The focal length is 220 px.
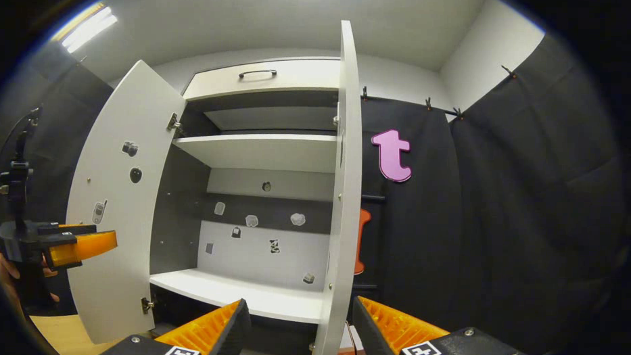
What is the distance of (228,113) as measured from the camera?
0.651 metres

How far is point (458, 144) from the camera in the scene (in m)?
1.009

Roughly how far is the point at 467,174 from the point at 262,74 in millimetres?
1013

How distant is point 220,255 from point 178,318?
0.304 meters

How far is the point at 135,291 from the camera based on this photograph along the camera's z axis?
29.8cm

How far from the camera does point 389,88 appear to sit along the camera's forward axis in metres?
1.682

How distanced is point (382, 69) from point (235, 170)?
185.5cm

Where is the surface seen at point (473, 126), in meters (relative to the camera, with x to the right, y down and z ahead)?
(0.841, -0.334, 0.896)

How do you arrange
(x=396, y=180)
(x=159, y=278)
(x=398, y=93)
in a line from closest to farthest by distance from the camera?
(x=159, y=278), (x=396, y=180), (x=398, y=93)

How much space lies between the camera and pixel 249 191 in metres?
0.741

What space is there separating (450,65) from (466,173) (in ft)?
5.932

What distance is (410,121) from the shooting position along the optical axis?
1052 millimetres

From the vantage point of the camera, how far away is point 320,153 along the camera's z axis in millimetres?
581

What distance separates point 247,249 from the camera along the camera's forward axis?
0.666 meters

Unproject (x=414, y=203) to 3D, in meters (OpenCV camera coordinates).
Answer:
(0.436, 0.120, 0.876)

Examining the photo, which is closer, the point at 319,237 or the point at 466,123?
the point at 319,237

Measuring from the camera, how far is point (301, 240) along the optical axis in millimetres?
677

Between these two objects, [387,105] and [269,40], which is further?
[269,40]

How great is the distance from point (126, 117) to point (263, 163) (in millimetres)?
454

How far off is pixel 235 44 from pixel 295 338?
2.774m

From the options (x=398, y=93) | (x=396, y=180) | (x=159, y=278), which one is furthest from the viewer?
(x=398, y=93)

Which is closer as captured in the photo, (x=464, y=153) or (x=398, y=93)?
(x=464, y=153)

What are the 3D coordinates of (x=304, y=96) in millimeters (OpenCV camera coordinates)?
(-27, -249, 547)
